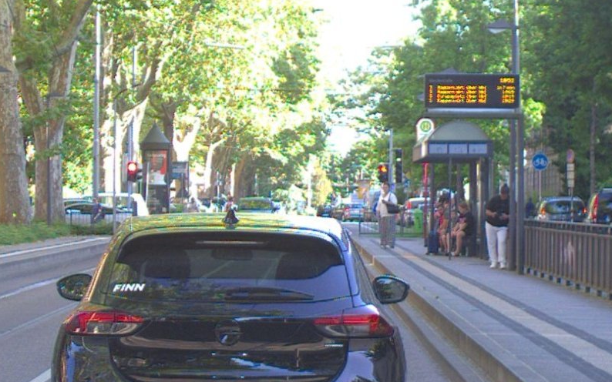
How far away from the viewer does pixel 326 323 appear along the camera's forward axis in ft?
38.8

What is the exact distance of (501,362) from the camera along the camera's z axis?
22.0m

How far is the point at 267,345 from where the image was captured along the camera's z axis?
1178 centimetres

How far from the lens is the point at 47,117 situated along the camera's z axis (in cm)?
7956

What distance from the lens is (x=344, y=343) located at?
11750 mm

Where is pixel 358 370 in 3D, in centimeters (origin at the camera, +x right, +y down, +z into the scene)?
(23, 80, 1181)

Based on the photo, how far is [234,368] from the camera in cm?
1164

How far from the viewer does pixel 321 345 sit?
11.9m

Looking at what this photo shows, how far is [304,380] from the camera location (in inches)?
462

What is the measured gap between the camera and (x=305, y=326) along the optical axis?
464 inches
